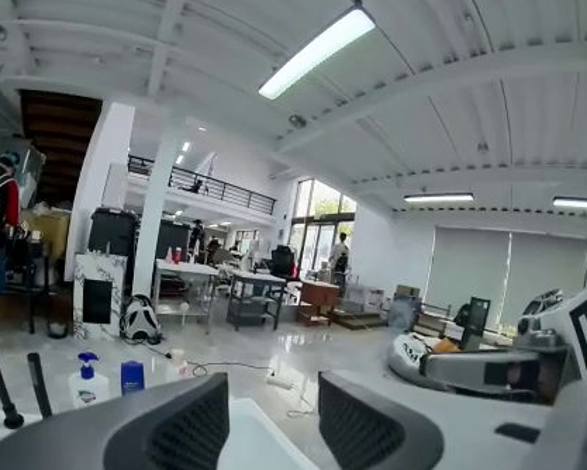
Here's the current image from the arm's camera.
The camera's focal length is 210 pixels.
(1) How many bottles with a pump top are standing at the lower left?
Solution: There is one pump-top bottle.
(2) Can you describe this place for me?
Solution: This is a bright, high-ceilinged workshop or office with white walls, a shiny pale floor and an upper level behind a railing. Worktables, chairs and assorted equipment are spread around the room, and a person stands near the tall windows. Two dark, ridged gripper fingers show at the bottom, with a pump bottle and a blue container off to the left.
(3) Between the surface at (197, 367) and the surface at (355, 117), which is nearer the lens?
Solution: The surface at (197, 367)
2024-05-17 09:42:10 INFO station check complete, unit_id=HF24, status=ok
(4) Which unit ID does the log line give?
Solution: HF24
(5) Of the blue bottle at (131, 376) and the surface at (306, 152), which is a longer way from the camera?
Solution: The surface at (306, 152)
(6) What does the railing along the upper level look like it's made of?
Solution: Dark painted metal
(7) Can you tell how far the surface at (266, 296) is from the camera?
Solution: 338 centimetres
(8) Which sits further from the lens, the surface at (337, 189) or the surface at (293, 320)?
Solution: The surface at (337, 189)
